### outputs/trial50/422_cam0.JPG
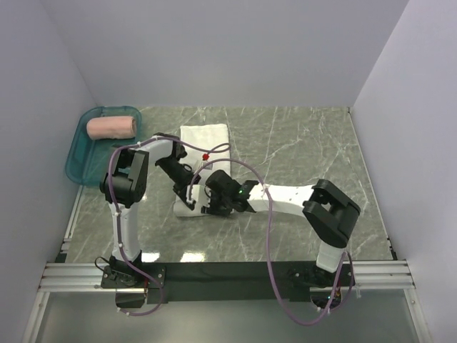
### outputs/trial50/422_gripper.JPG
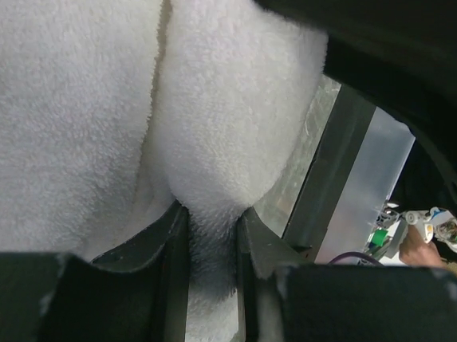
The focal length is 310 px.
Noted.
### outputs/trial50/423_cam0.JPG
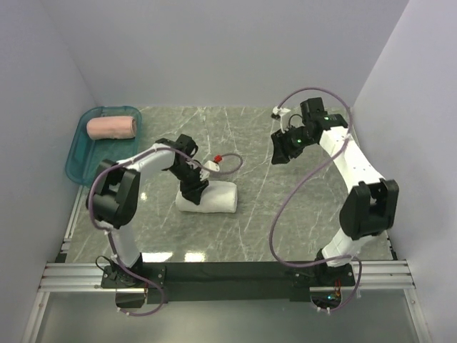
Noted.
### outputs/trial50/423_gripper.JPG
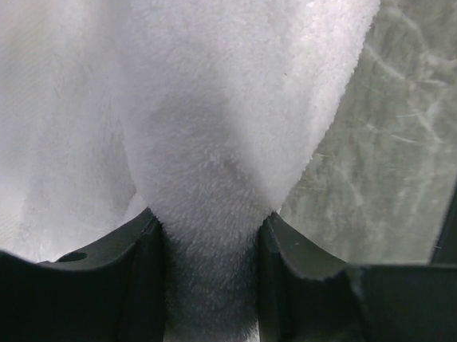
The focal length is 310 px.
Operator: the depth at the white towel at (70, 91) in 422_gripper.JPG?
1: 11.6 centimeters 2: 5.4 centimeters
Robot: 1: 11.6 centimeters
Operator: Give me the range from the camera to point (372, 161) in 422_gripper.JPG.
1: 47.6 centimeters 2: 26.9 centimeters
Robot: 1: 47.6 centimeters
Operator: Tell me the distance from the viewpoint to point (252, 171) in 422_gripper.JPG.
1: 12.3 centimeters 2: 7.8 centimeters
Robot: 1: 12.3 centimeters
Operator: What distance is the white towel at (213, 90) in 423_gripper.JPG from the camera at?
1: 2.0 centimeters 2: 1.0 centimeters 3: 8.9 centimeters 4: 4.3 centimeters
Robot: 3: 8.9 centimeters
